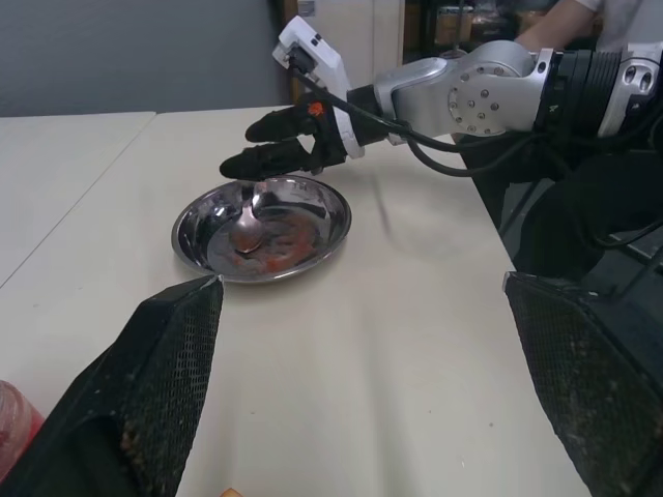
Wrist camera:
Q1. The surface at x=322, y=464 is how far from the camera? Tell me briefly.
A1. Somewhere near 20.4 centimetres.

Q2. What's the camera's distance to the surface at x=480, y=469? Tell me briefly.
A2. Approximately 20.0 centimetres.

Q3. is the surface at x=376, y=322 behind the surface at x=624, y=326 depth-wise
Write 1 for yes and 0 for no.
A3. 1

